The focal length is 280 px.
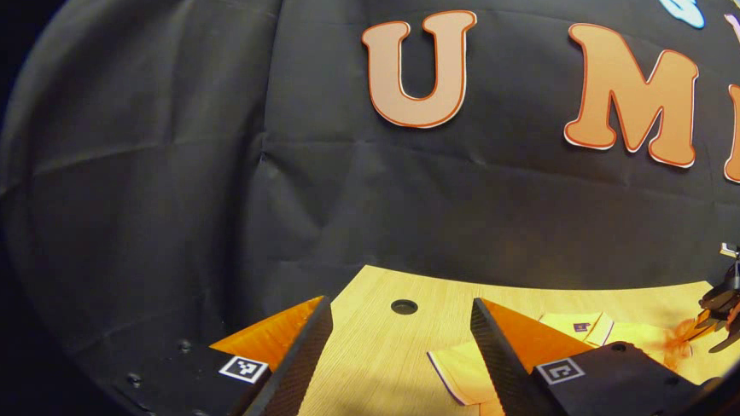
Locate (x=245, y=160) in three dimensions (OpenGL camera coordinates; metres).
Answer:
(-0.316, 0.126, -0.625)

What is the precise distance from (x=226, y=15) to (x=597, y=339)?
1146 mm

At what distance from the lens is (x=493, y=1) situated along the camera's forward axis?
15.14 inches

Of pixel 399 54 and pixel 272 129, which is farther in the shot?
pixel 272 129

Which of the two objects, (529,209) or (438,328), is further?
(529,209)

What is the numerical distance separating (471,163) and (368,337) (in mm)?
445

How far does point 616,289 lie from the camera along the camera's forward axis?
464 mm

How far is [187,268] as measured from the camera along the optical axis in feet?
1.695

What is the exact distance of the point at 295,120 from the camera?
63.9 cm

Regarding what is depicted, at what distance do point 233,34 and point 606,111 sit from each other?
2.850 feet

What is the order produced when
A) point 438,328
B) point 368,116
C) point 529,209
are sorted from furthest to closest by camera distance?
1. point 368,116
2. point 529,209
3. point 438,328

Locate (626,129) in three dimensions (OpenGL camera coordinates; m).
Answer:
(0.506, 0.168, -0.340)

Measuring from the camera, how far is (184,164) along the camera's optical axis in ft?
1.579

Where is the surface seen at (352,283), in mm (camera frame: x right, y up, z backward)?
(-45, -199, -612)

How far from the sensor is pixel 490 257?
59.3cm

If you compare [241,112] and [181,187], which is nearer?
[181,187]

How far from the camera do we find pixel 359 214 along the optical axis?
697 mm

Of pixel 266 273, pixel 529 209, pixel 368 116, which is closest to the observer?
pixel 529 209

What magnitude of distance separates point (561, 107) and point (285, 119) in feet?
2.093

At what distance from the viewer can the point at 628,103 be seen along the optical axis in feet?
1.034

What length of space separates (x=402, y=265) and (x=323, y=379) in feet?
1.419

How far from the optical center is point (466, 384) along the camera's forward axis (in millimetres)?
307

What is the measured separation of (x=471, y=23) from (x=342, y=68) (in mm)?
335
